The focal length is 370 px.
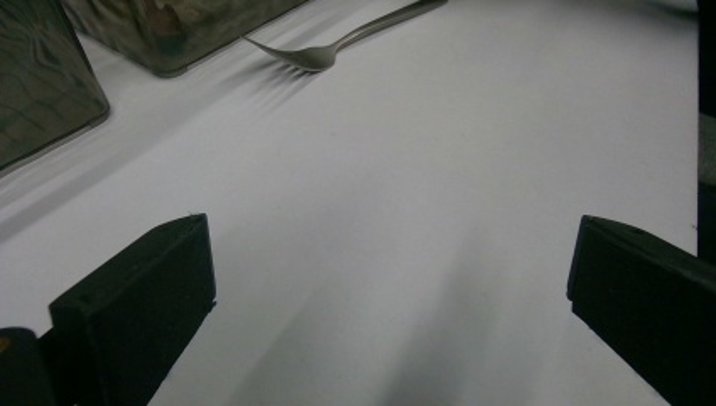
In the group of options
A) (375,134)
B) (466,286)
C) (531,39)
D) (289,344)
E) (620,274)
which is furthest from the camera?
(531,39)

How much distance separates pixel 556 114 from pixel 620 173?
50mm

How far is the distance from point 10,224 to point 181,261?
114 millimetres

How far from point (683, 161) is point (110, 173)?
0.967 feet

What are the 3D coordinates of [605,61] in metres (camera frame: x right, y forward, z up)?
(0.180, 0.265, 0.103)

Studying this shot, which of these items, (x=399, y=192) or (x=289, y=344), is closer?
(x=289, y=344)

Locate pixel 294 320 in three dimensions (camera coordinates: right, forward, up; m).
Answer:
(-0.022, 0.128, -0.041)

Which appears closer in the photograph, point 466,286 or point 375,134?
point 466,286

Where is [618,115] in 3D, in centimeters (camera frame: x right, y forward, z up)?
(16.2, 22.6, 5.4)

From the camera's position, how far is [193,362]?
11.6 cm

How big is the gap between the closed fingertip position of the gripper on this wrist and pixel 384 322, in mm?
39

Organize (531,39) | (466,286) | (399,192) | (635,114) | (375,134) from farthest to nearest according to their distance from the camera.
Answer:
1. (531,39)
2. (635,114)
3. (375,134)
4. (399,192)
5. (466,286)

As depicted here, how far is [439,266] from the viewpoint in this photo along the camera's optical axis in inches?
5.81

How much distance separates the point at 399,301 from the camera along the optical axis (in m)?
0.14

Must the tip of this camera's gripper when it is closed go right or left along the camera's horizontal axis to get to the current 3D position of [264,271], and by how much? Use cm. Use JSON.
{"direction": "left", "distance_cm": 4.5}

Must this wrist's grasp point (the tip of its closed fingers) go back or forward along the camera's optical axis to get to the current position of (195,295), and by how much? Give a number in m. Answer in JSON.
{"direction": "back", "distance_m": 0.032}

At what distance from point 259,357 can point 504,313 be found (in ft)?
0.29

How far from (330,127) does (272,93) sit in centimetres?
4.0

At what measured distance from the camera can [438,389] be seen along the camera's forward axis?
119 mm

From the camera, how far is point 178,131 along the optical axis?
6.96 inches

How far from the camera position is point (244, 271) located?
0.449 ft

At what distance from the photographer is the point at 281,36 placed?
9.31 inches

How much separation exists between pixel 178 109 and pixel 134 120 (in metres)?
0.02

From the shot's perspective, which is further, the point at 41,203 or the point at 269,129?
the point at 269,129

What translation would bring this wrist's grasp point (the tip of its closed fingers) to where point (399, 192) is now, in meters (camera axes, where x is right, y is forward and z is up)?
(0.009, 0.055, 0.012)

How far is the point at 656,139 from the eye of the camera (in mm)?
215

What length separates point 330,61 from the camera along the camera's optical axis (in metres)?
0.22
